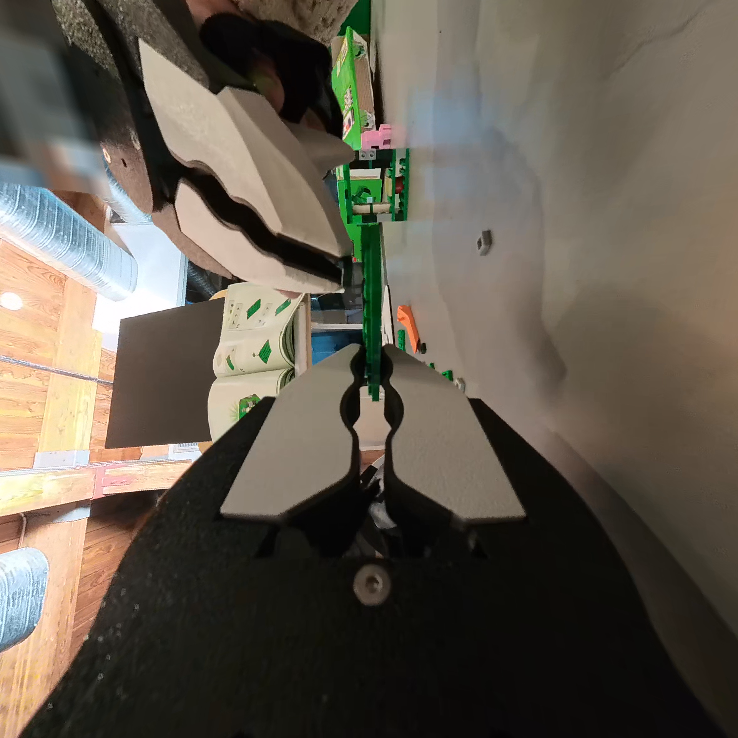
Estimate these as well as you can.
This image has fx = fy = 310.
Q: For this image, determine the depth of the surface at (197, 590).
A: 4.9 cm
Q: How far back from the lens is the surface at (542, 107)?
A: 9.6 cm
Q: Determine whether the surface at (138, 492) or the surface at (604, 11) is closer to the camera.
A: the surface at (604, 11)
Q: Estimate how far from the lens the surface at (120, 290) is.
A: 276.3 cm
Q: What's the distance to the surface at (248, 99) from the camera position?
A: 9.3 cm
